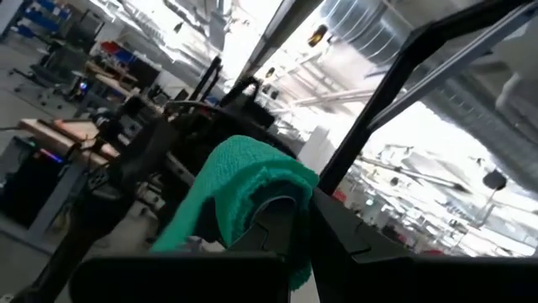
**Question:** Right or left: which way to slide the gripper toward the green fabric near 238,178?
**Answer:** Left

